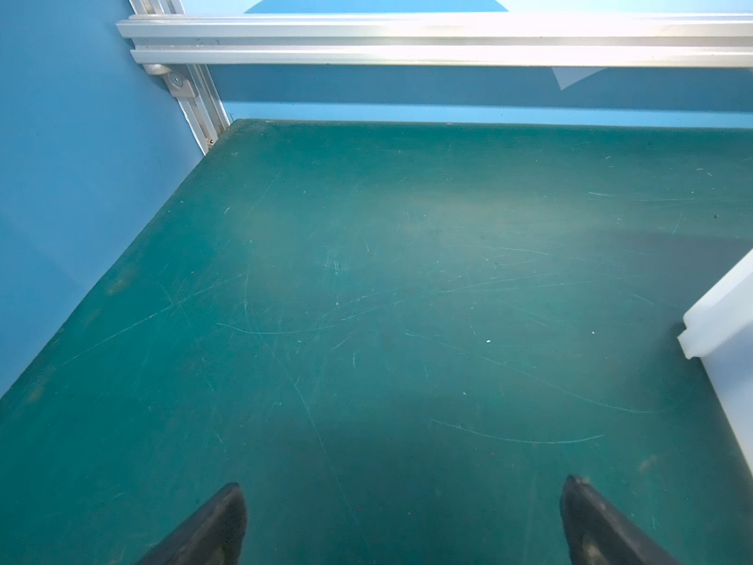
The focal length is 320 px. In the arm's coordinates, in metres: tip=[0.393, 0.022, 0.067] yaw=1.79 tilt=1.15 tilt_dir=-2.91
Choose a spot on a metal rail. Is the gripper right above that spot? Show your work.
Metal rail: at (495, 40)
Going straight down, the gripper lands at: (401, 512)
Gap right in the picture ≈ 0.087 m
Gap up in the picture ≈ 0.314 m
Picture right, in the arm's axes = (cos(yaw), sin(yaw)) = (cos(1.79), sin(1.79)) = (-0.217, 0.976)
Picture up, in the arm's axes = (-sin(yaw), cos(yaw)) = (-0.976, -0.217)
Move = gap right * picture right + gap up * picture up = 0.087 * (-0.217, 0.976) + 0.314 * (-0.976, -0.217) = (-0.325, 0.017) m
Target = tip + move = (0.393, 0.022) + (-0.325, 0.017) = (0.068, 0.039) m
Length of the move = sqrt((-0.325)^2 + 0.017^2) = 0.325 m
Lined up (within 0.02 m)? 0.325 >= 0.02, so no
